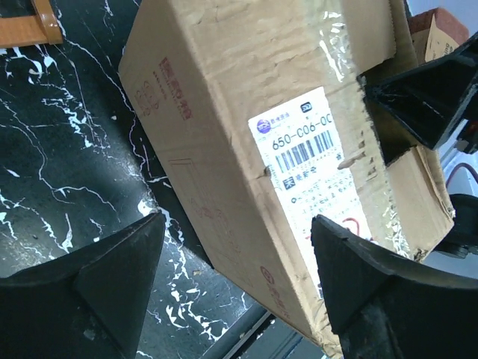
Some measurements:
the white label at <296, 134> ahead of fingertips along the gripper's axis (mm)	52
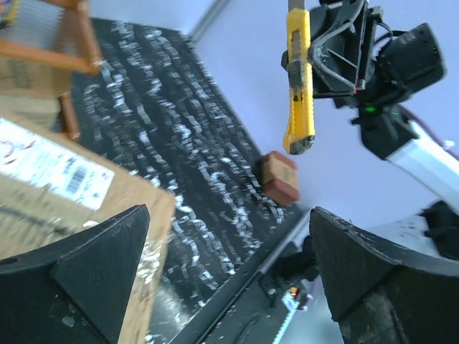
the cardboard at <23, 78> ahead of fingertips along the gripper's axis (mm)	297
